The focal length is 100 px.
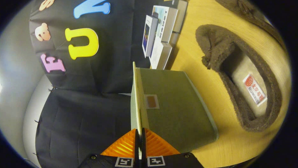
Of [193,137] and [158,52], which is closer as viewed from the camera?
[193,137]

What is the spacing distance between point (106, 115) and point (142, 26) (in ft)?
3.052

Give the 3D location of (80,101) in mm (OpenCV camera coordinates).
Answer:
(-724, 204, 923)

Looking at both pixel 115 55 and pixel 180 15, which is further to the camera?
pixel 115 55

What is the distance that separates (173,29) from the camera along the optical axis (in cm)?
32.9

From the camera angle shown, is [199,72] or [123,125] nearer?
[199,72]

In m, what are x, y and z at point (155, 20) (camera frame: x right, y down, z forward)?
(0.036, -0.313, 0.372)

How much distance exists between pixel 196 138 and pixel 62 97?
1303 mm

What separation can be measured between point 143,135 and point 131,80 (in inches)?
36.47

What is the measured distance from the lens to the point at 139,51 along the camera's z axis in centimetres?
79.2

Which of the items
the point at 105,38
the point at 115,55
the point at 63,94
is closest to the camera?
the point at 105,38

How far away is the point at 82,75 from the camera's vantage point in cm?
89.0

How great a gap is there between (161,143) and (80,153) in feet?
3.124

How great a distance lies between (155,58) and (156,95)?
0.894ft

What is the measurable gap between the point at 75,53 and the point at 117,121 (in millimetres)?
803

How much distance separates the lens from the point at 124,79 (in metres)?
1.003

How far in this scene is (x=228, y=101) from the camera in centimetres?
17.5

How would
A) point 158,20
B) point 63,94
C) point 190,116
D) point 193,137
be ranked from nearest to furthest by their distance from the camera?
point 193,137
point 190,116
point 158,20
point 63,94

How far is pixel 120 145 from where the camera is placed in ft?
0.297

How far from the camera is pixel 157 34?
0.399 meters

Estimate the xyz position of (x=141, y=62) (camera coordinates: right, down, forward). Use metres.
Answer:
(-0.062, -0.213, 0.875)

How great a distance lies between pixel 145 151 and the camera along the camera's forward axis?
0.081m

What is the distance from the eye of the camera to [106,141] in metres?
0.707
